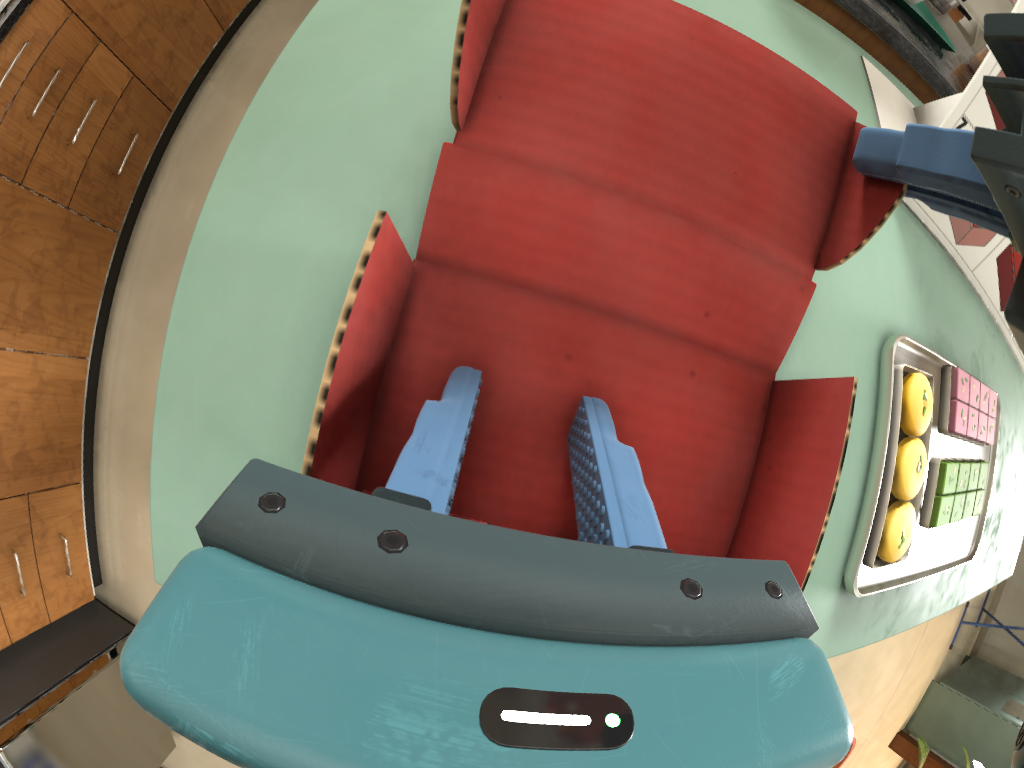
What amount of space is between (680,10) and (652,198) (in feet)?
0.285

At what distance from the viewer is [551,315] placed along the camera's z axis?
0.159 m

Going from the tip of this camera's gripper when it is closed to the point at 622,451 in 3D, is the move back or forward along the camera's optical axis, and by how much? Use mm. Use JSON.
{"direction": "back", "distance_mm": 34}

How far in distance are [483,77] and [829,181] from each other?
0.507ft

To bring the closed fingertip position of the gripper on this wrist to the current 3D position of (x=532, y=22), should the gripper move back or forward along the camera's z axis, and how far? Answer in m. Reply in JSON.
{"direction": "back", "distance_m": 0.041}

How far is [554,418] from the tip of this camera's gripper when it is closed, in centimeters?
1.3

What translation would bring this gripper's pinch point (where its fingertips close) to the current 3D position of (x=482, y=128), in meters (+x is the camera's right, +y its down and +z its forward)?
(-0.016, -0.104, -0.022)

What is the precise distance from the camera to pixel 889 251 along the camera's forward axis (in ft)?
0.603

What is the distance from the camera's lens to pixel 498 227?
14.8cm

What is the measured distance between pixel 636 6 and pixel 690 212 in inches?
3.56

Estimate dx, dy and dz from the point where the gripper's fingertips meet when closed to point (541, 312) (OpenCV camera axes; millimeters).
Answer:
(6, -36, 6)

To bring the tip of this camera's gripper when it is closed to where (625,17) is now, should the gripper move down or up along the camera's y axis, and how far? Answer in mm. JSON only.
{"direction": "up", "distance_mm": 150}

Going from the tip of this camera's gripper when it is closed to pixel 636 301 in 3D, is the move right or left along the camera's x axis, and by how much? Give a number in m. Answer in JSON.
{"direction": "right", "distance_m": 0.045}

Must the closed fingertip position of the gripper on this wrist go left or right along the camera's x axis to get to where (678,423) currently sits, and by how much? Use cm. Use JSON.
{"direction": "right", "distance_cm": 6.5}

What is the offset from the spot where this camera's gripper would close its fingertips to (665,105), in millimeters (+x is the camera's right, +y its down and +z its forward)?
(53, -115, -30)

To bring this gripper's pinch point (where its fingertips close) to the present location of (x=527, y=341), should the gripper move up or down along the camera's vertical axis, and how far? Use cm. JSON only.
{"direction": "up", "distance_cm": 2.5}

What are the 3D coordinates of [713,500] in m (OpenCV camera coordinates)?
(0.091, 0.053, 0.163)

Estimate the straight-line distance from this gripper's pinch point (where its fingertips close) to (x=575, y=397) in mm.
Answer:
21

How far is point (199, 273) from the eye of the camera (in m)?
0.149

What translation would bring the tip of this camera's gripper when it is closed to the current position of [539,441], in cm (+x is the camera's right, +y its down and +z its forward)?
(0.5, 1.4, 0.5)
